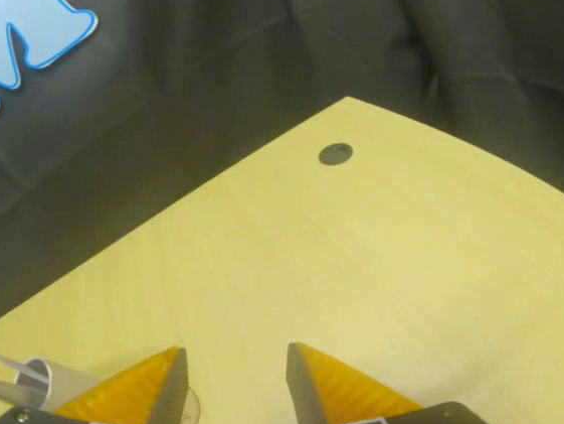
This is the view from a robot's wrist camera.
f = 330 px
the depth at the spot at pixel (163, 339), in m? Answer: 0.363
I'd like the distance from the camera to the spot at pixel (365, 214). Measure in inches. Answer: 16.7
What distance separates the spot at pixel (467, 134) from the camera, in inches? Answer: 27.4
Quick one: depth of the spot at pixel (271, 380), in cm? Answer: 28.5
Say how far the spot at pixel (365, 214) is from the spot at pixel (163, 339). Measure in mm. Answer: 315
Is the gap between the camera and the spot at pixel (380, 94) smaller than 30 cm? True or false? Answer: false
